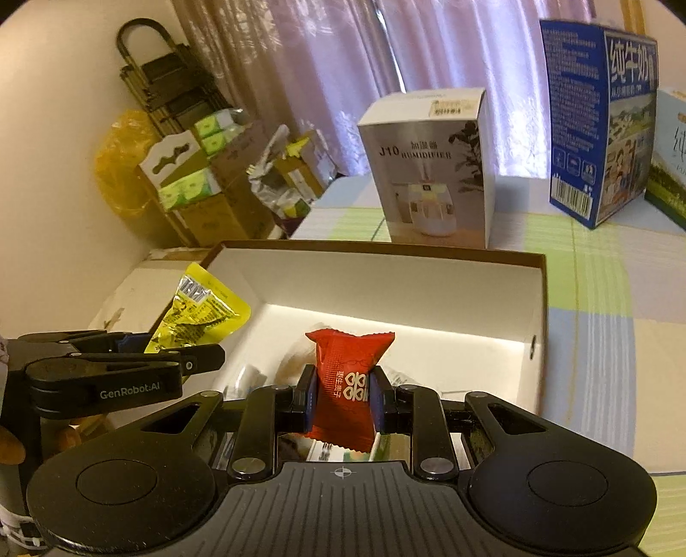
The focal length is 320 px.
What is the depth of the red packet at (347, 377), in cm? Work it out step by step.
True size: about 5.1 cm
Edges: (343, 447), (350, 334)
Size in the image = sqrt((350 - 343)^2 + (447 - 334)^2) = 113 px
Depth = focal length * true size / size in the image = 320 * 5.1 / 113 = 14.4 cm
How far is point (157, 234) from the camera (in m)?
1.375
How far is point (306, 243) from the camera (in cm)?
30.3
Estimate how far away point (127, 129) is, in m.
1.034
